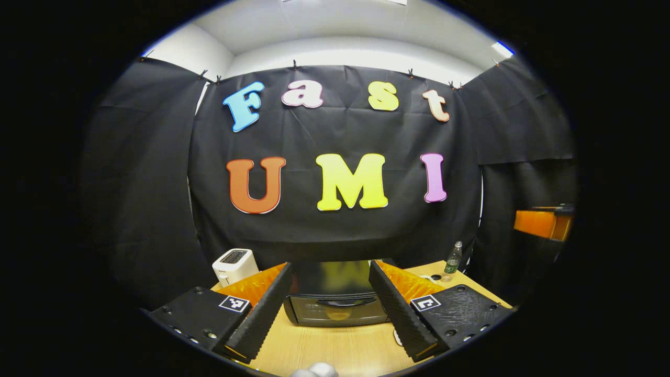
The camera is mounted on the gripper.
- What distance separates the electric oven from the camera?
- 29.0 centimeters
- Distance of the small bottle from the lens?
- 44.5 centimeters
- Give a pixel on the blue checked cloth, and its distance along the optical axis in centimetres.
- Can't see any blue checked cloth
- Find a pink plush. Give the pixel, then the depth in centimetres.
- Pink plush not found
